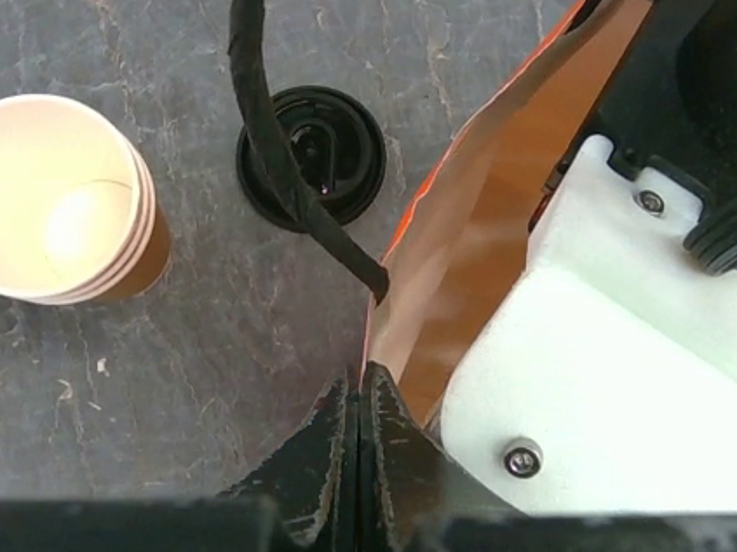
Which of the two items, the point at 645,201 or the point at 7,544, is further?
the point at 645,201

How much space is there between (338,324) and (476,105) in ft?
0.527

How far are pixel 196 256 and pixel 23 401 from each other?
127mm

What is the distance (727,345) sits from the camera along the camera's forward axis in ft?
0.347

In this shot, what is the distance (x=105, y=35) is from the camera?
423mm

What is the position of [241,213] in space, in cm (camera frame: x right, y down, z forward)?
(-7.6, -3.7, 40.9)

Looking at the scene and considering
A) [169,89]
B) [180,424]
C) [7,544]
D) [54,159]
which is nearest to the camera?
[7,544]

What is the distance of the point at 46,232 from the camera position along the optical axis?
365 millimetres

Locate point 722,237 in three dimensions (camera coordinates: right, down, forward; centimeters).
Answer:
(6.1, -0.7, 11.7)

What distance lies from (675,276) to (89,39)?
407mm

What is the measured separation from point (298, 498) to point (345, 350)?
1.054 ft

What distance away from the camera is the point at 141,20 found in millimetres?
425

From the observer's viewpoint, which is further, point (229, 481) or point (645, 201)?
point (229, 481)

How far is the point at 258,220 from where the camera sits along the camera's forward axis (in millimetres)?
409

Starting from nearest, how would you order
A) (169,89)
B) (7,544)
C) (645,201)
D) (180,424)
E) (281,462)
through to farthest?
(7,544) → (281,462) → (645,201) → (180,424) → (169,89)

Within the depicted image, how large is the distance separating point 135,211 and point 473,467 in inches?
8.93

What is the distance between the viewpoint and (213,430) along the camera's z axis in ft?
1.275

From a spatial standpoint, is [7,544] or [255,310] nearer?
[7,544]

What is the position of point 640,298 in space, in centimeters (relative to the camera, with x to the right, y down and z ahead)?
(4.3, 0.4, 10.7)

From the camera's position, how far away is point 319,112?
1.342 ft

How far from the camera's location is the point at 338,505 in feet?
0.253

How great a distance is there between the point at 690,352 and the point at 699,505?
0.022 meters

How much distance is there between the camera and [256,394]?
0.393 metres
